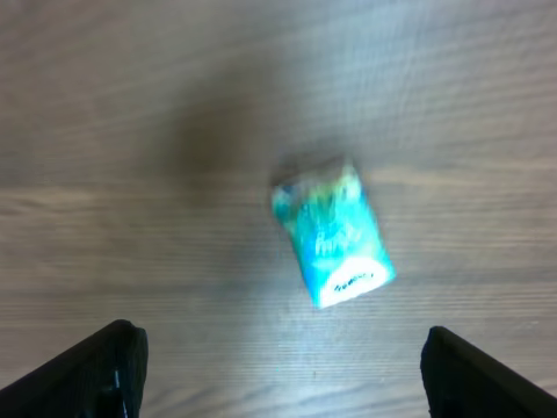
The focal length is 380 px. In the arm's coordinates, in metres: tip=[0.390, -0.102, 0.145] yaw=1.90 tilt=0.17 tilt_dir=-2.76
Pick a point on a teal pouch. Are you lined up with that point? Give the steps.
Teal pouch: pixel (323, 213)
Spot straight below the gripper: (280, 204)
Offset right in the picture: about 0.023 m
Offset up in the picture: about 0.000 m
Picture right, in the arm's axes = (cos(yaw), sin(yaw)) = (cos(1.90), sin(1.90)) = (-0.323, 0.946)
Picture up, in the arm's axes = (-sin(yaw), cos(yaw)) = (-0.946, -0.323)
Move = offset right * picture right + offset up * picture up = 0.023 * (-0.323, 0.946) + 0.000 * (-0.946, -0.323) = (-0.007, 0.022) m
Target = tip + move = (0.390, -0.102) + (-0.007, 0.022) = (0.383, -0.080) m
Length of the move = sqrt((-0.007)^2 + 0.022^2) = 0.023 m
Lined up (within 0.02 m)? 0.023 >= 0.02, so no
